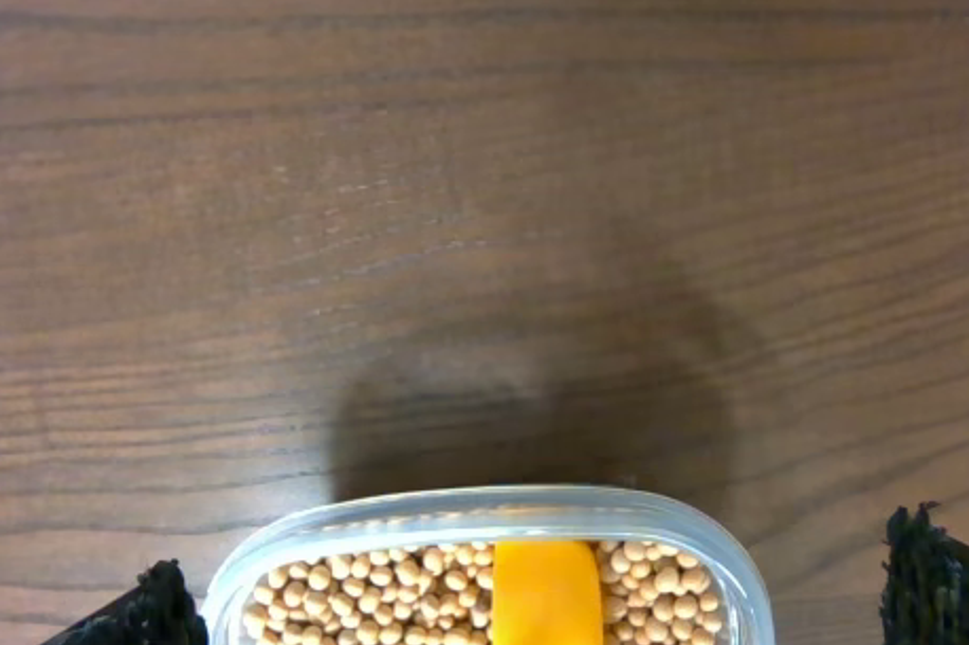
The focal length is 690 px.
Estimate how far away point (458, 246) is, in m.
0.241
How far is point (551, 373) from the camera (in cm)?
24.8
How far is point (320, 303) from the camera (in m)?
0.245
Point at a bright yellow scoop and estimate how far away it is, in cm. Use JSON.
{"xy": [549, 597], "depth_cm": 18.8}
